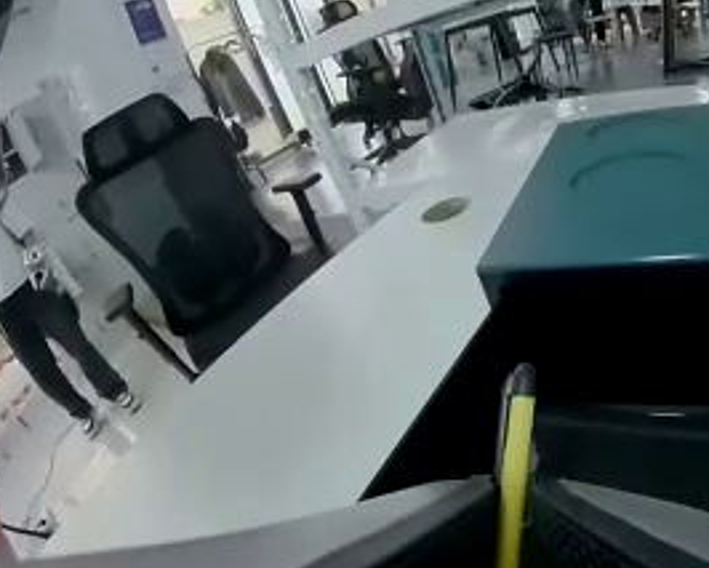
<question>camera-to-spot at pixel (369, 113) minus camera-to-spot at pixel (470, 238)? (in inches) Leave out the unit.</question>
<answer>77.6</answer>
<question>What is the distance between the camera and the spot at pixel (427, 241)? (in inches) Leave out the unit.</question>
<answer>16.1</answer>
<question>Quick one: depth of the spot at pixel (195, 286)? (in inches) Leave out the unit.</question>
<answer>55.2</answer>
